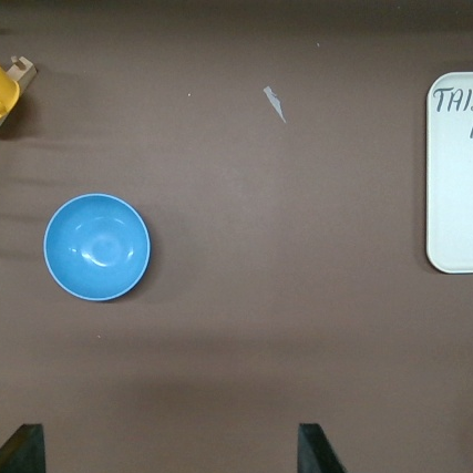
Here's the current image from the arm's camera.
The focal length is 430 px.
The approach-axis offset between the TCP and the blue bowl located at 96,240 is 41.6 centimetres.
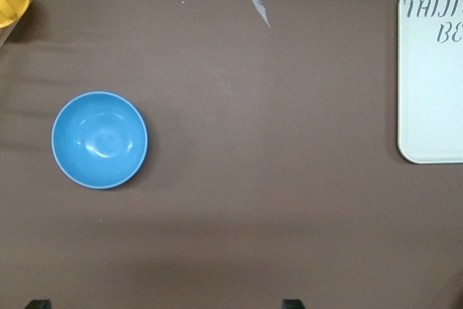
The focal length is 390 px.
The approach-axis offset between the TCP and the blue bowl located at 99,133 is 41.5 centimetres.
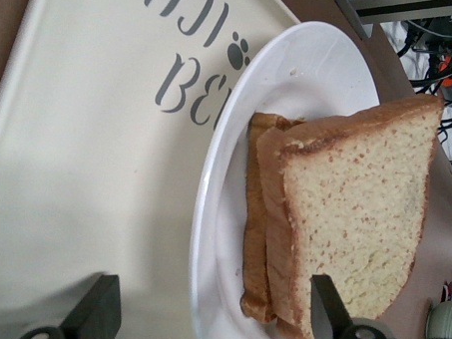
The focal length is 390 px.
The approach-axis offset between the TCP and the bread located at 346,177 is 3.3 centimetres.
